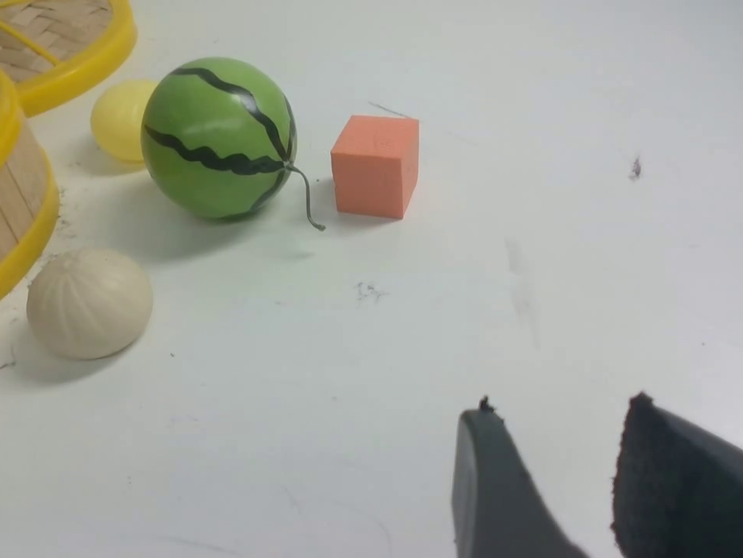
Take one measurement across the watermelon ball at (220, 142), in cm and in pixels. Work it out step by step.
Real span ≈ 7.6 cm
Edges: (197, 59), (240, 215)
Apparent span = √((240 − 197)² + (215 − 59)²) = 162 px
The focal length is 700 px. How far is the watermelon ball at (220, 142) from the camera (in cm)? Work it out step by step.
Depth = focal length × real span ÷ apparent span = 700 × 7.6 ÷ 162 = 32.8 cm
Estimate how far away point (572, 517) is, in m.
0.233
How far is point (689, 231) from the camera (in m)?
0.315
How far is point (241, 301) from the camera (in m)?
0.325
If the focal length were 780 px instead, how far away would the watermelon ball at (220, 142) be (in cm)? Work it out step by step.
Depth = focal length × real span ÷ apparent span = 780 × 7.6 ÷ 162 = 36.6 cm
